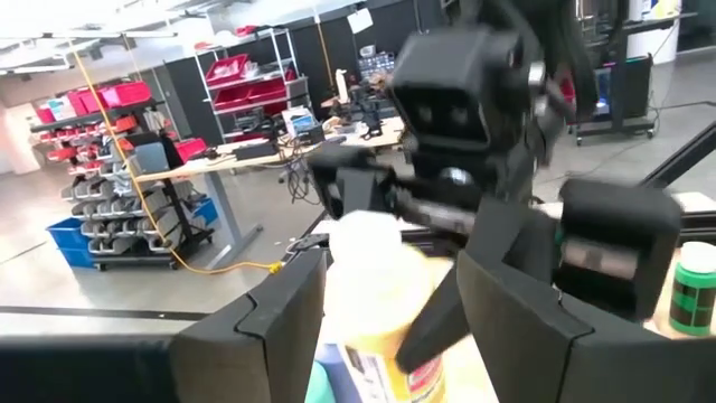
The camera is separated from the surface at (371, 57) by 440.2 cm.
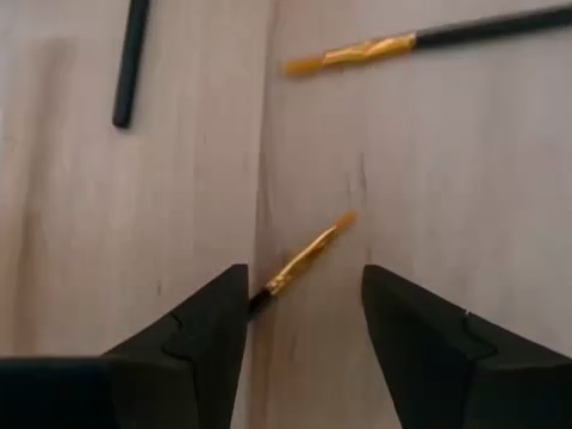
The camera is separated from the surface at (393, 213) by 11.5 cm.
